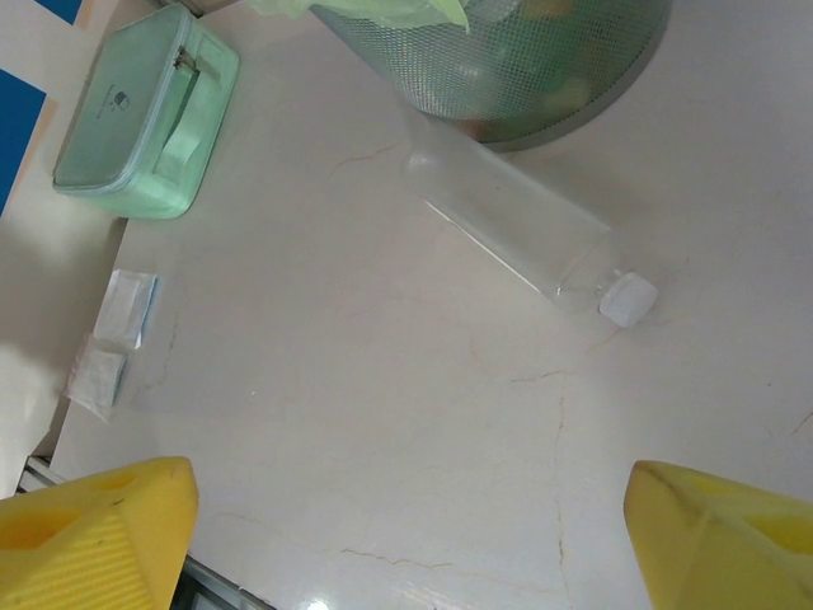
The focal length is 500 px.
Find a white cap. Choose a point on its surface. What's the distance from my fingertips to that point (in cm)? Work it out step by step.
Where the fingertips would meet: at (411, 483), depth ≈ 9.4 cm
White cap: at (630, 298), depth ≈ 28.7 cm
Forward = object depth − fingertip depth = 28.7 − 9.4 = 19.3 cm
Right of the fingertips ≈ 12.9 cm
Down from the fingertips ≈ -3.8 cm
Total distance = √(forward² + right² + down²) = √(19.3² + 12.9² + (-3.8)²) = 23.5 cm
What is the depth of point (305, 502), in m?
0.421
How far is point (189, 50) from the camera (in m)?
0.605
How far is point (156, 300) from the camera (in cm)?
63.0
